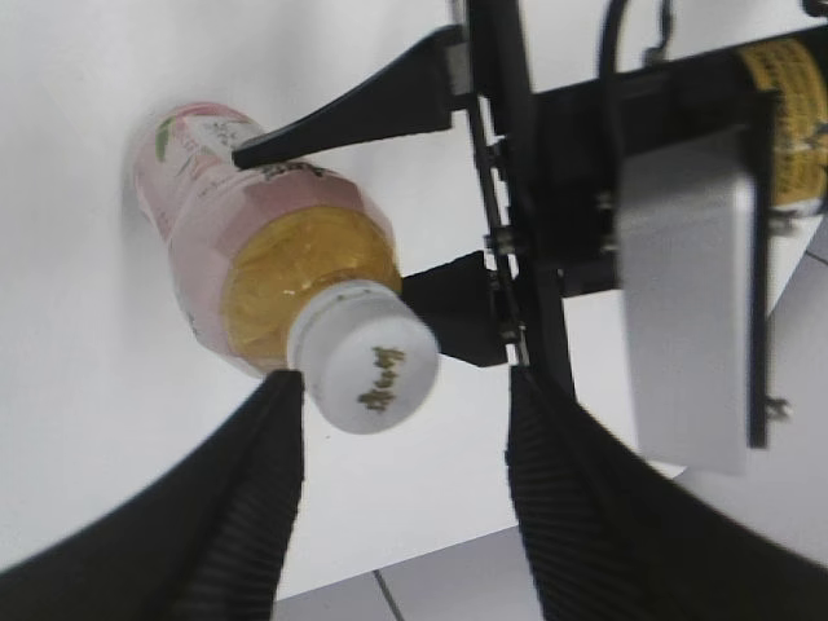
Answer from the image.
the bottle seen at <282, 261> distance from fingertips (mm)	71
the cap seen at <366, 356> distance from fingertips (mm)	27
